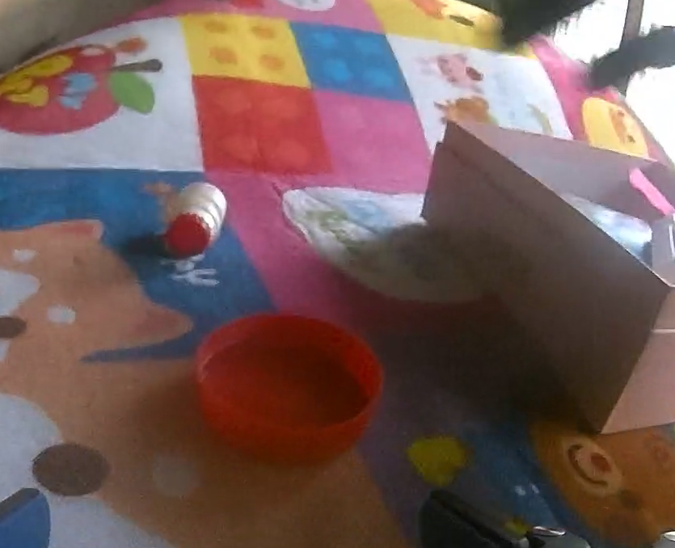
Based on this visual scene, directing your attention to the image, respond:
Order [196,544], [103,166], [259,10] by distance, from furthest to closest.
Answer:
[259,10], [103,166], [196,544]

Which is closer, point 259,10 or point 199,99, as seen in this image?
point 199,99

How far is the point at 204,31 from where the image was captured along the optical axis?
0.462 meters

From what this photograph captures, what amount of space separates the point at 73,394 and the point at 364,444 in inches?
3.90

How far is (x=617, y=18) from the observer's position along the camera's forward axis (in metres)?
2.462

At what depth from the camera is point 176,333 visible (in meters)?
0.230

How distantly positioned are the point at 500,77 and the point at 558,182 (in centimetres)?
24.0

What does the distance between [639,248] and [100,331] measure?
0.267 metres

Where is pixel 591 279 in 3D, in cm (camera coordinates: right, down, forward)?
(10.3, 0.0, 23.0)

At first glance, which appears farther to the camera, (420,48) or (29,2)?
(29,2)

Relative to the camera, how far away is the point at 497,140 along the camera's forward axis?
361 millimetres

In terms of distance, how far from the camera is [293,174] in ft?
1.349

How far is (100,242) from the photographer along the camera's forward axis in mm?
286

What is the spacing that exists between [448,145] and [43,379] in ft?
0.834

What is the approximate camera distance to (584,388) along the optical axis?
0.757 ft

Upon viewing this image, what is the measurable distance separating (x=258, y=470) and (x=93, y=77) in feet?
1.086

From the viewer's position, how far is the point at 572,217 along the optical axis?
9.56 inches

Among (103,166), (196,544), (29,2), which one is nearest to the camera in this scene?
(196,544)

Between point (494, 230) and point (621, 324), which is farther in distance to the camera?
point (494, 230)

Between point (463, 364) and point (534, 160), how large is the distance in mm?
186

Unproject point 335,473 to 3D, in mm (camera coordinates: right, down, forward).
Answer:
(1, 61, 181)

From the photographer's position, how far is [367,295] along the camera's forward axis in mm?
284

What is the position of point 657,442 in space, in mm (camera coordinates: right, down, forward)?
(139, 65, 224)
